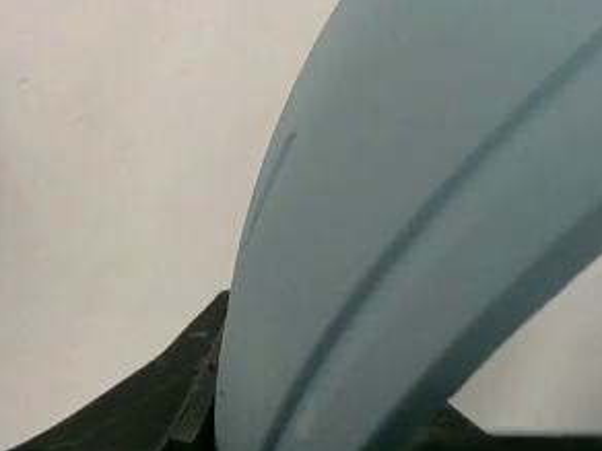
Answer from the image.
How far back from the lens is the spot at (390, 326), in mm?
63 mm

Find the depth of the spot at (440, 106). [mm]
65 mm

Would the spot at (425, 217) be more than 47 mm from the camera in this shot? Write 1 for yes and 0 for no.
1

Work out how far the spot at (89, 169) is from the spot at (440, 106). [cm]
37.6 cm

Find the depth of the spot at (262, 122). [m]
0.402 m

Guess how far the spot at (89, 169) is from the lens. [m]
0.421 m

